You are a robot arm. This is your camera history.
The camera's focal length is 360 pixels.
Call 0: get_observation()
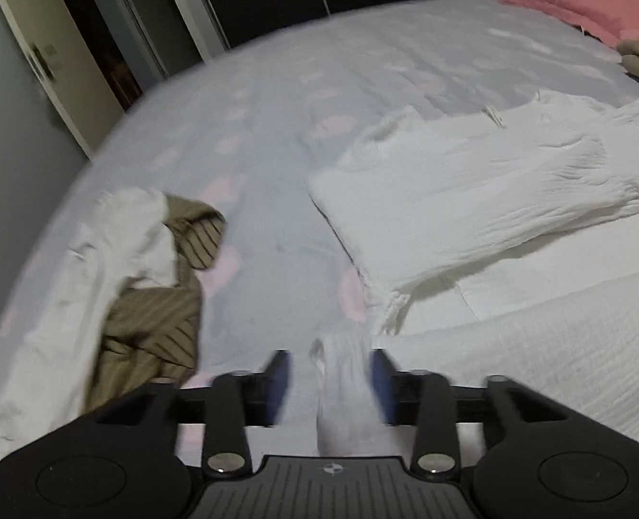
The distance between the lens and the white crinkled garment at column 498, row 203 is 260 millimeters.
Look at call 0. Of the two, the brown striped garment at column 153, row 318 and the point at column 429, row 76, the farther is the point at column 429, row 76.
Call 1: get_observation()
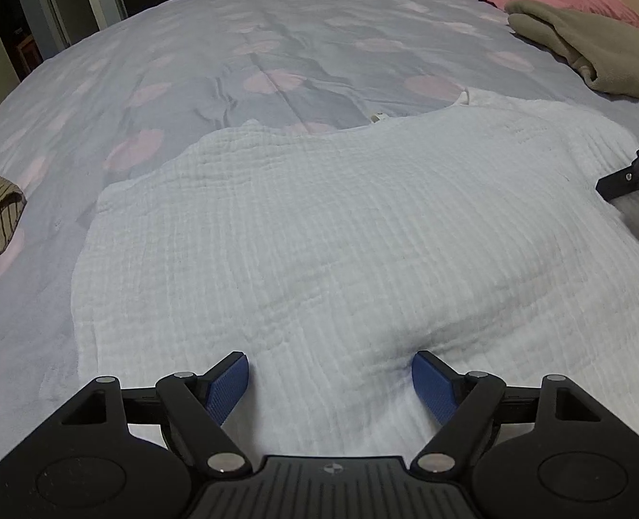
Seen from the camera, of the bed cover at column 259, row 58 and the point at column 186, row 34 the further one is the point at column 186, row 34.
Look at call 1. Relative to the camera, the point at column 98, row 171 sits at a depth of 308 millimeters.
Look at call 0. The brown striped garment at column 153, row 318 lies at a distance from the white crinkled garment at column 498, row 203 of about 302 millimeters.
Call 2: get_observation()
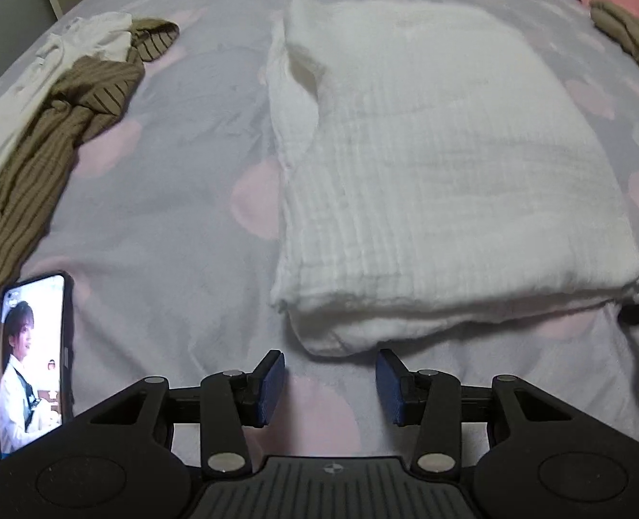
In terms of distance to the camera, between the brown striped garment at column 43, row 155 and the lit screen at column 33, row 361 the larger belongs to the brown striped garment.
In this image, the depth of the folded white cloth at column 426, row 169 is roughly 176 millimeters.
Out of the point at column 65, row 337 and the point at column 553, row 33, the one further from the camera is the point at column 553, row 33.
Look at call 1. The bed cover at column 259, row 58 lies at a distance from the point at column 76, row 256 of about 345 millimeters.
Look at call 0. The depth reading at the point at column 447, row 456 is 59 millimeters.
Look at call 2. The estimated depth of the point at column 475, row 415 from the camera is 90 millimeters.
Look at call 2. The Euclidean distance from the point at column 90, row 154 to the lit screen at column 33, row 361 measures 181 millimeters.
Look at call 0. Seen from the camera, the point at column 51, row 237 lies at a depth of 623 millimeters.
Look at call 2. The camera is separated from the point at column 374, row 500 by 49 millimeters.
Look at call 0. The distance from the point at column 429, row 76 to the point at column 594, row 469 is 631 millimeters.
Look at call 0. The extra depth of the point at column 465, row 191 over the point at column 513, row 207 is 42 millimeters.
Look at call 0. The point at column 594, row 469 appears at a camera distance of 43 millimeters.
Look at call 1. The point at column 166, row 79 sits 430 millimeters from the camera.
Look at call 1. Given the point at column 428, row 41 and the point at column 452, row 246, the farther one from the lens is the point at column 428, row 41.
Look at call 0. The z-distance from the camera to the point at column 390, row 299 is 244 millimeters.
